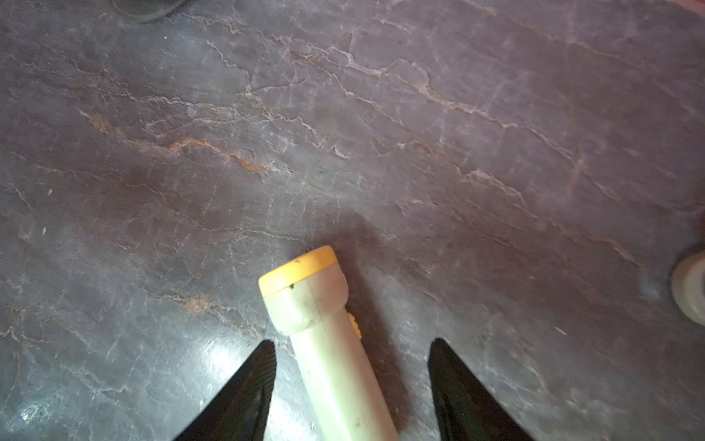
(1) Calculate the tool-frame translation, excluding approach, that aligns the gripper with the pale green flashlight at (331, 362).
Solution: It's 0.9 centimeters to the left and 2.7 centimeters down in the gripper's frame.
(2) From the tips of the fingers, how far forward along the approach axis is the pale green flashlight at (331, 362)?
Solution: 1.7 centimeters more.
